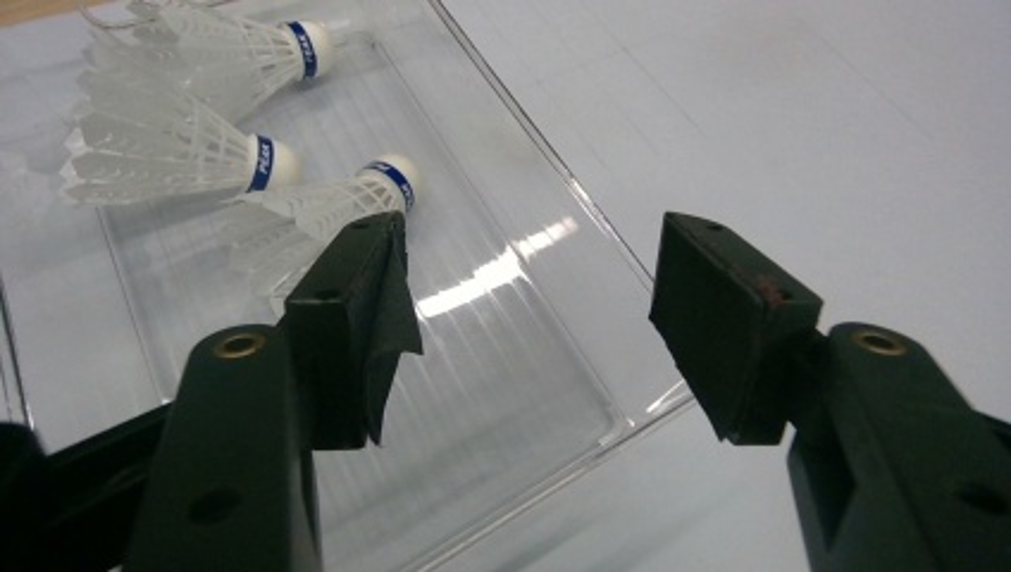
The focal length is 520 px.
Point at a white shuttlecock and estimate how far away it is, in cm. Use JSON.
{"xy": [296, 210], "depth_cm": 16.4}
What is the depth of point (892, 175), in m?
0.276
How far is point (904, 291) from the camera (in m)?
0.245
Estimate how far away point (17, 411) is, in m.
0.188
